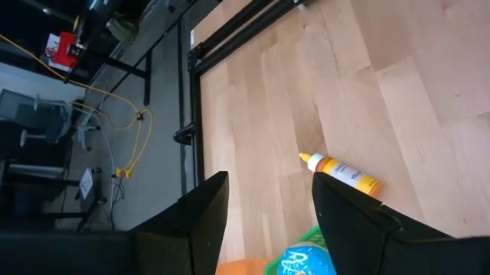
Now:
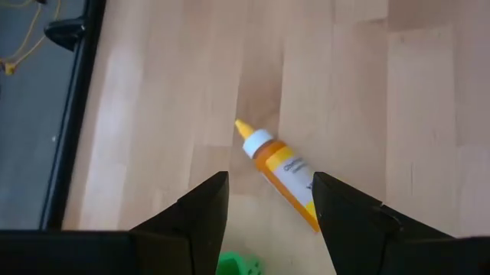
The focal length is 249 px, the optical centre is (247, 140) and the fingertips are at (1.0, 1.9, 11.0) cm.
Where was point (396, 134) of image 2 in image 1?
[400, 130]
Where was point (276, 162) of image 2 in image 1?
[329, 169]
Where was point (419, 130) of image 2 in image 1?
[414, 124]
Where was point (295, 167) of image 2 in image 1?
[341, 168]
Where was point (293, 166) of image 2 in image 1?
[340, 168]
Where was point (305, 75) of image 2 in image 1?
[333, 113]
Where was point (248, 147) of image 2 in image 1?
[310, 166]
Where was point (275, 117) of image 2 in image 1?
[323, 144]
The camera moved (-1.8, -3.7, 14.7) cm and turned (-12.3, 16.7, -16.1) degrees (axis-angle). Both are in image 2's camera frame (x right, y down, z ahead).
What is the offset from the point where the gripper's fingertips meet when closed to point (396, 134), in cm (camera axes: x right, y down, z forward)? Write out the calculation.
Match in image 1: (400, 130)
Lens distortion: small
Corrected for the turn = (400, 130) rotated by (12.3, -16.7, 16.1) degrees = (319, 109)
Parallax in x = 319 - 396 = -77 px
Pixels from centre = 319 - 247 = 72 px
Depth = (focal length × move right - pixels from centre × move ahead) / parallax = (249 × (-1.8) - 72 × 14.7) / (-77) = (-448.2 - 1058.4) / (-77) = -1506.6 / (-77) = 19.6 cm
Right of the camera ≈ 11.9 cm
Down from the camera ≈ -0.5 cm
From the fingertips = (right, down, depth) - fingertips = (11.9, -0.5, 19.6) - (1.0, 1.9, 11.0) = (10.9, -2.4, 8.6) cm
If I closed now, would that point be between the fingertips? no
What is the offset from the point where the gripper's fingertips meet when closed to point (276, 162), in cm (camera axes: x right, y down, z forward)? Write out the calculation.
Match in image 1: (329, 169)
Lens distortion: small
Corrected for the turn = (329, 169) rotated by (12.3, -16.7, 16.1) degrees = (251, 126)
Parallax in y = 126 - 162 = -36 px
Pixels from centre = 126 - 140 = -14 px
Depth = (focal length × move down - pixels from centre × move ahead) / parallax = (249 × (-3.7) - (-14) × 14.7) / (-36) = (-921.3 - (-205.8)) / (-36) = -715.5 / (-36) = 19.9 cm
Right of the camera = (x - centre x) × depth / focal length = (276 - 247) × 19.9 / 249 = 2.3 cm
Down from the camera = (y - centre y) × depth / focal length = (162 - 140) × 19.9 / 249 = 1.8 cm
From the fingertips = (right, down, depth) - fingertips = (2.3, 1.8, 19.9) - (1.0, 1.9, 11.0) = (1.3, -0.1, 8.9) cm
If I closed now, would that point be between the fingertips? no
